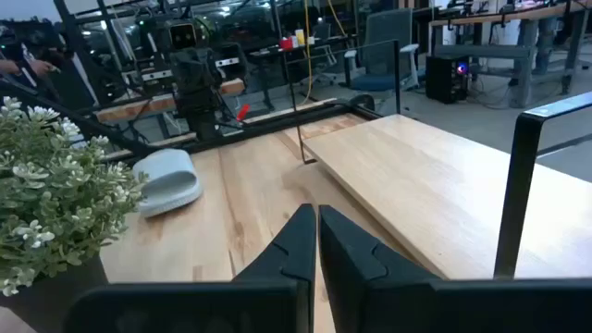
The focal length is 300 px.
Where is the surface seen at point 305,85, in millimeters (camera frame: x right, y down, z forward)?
(176, -1253, 4807)

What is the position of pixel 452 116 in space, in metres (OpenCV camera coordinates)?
(1.558, -0.473, 2.950)

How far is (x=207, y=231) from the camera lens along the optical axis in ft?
1.334

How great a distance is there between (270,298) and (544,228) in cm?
30.5

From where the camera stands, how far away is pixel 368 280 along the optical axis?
5.9 centimetres

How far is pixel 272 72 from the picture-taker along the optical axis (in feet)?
15.378

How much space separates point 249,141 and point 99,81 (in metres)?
1.474

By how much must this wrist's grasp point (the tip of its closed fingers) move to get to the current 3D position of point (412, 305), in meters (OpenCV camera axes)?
(0.007, 0.002, -0.066)

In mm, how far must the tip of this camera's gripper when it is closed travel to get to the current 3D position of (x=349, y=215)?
287

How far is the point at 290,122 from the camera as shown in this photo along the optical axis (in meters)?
0.764

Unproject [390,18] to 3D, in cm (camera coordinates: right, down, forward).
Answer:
(91.5, -138.2, 284.8)

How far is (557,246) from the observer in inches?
9.07

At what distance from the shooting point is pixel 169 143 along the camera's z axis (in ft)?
2.463

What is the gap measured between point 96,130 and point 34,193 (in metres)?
0.486

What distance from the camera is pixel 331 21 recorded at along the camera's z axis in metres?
4.396

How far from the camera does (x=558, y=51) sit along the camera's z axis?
11.180 ft

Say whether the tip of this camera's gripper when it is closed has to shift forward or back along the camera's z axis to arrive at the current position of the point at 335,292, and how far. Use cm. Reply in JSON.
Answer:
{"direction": "back", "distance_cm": 2.7}

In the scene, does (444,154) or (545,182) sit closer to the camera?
(545,182)

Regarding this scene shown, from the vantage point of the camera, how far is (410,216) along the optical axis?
0.962 feet

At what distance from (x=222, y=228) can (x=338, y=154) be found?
197 mm

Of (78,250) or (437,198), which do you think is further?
(437,198)

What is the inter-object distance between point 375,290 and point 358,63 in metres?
4.406

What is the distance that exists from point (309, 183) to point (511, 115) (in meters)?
3.030

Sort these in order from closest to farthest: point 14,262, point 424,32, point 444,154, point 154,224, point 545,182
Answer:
point 14,262 < point 545,182 < point 444,154 < point 154,224 < point 424,32

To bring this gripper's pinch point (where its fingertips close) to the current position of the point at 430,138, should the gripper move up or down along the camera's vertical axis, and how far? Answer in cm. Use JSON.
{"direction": "up", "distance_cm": 5.7}

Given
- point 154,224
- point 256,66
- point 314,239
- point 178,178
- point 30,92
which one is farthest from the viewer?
point 256,66

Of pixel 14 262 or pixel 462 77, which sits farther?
pixel 462 77
